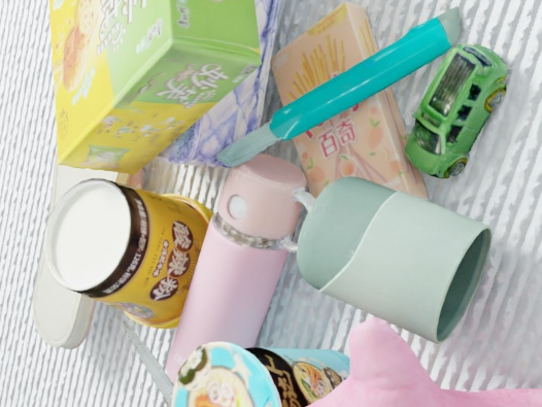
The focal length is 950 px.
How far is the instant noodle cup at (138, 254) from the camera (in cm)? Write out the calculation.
Edges: (47, 226), (194, 270)
True span across the view ≈ 12.9 cm
Span in the image = √((194 - 47)² + (270 - 226)²) = 153 px
Distance = focal length × true span / span in the image = 950 × 12.9 / 153 = 80.1 cm
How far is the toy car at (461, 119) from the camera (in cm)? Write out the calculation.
Edges: (488, 48), (419, 171)
True span across the view ≈ 9.3 cm
Span in the image = √((488 - 419)² + (171 - 48)²) = 141 px
Distance = focal length × true span / span in the image = 950 × 9.3 / 141 = 62.7 cm
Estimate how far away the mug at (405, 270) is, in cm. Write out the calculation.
Edges: (297, 194), (482, 270)
True span across the view ≈ 13.3 cm
Span in the image = √((482 - 297)² + (270 - 194)²) = 200 px
Distance = focal length × true span / span in the image = 950 × 13.3 / 200 = 63.2 cm
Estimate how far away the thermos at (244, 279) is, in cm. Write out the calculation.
Edges: (247, 161), (175, 378)
True span across the view ≈ 17.8 cm
Span in the image = √((247 - 175)² + (378 - 161)²) = 229 px
Distance = focal length × true span / span in the image = 950 × 17.8 / 229 = 73.8 cm
